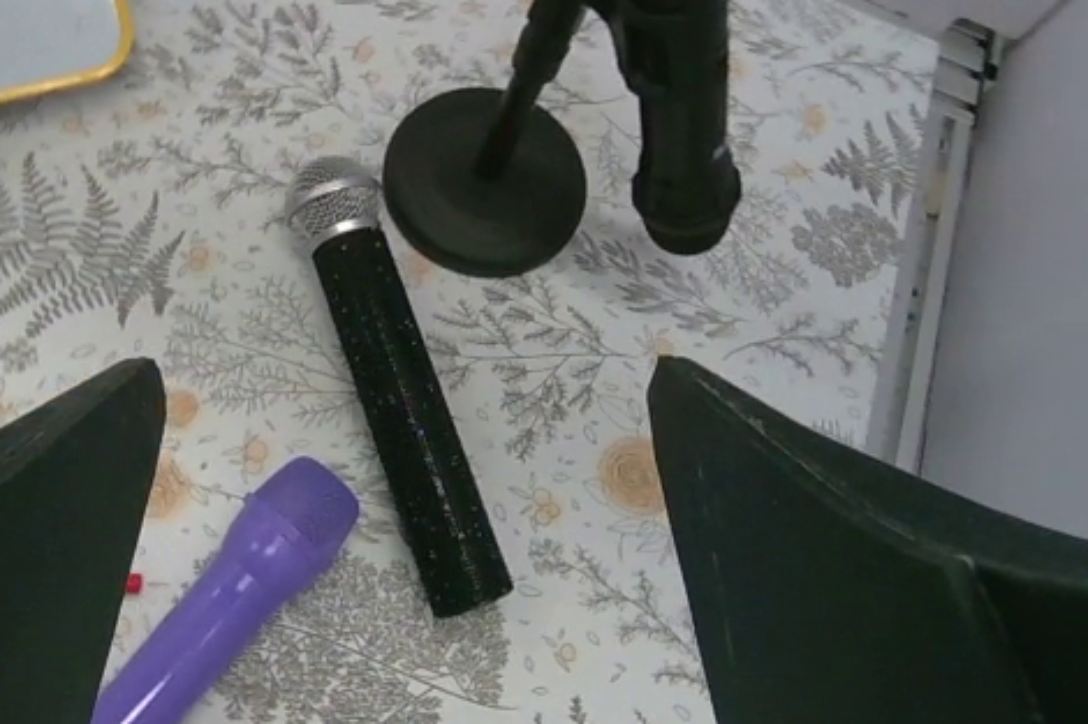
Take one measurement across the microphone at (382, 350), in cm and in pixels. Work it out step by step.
True span: about 22.4 cm
Edges: (318, 159), (469, 609)
Span in the image = sqrt((469 - 318)^2 + (609 - 159)^2) = 475 px
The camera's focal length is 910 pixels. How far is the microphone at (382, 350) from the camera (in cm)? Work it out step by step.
Distance from the camera = focal length * true span / span in the image = 910 * 22.4 / 475 = 42.9 cm
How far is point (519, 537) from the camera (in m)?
0.441
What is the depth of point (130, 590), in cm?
41.0
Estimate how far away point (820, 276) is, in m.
0.519
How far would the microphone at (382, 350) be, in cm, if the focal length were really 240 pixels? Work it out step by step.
Distance from the camera = focal length * true span / span in the image = 240 * 22.4 / 475 = 11.3 cm
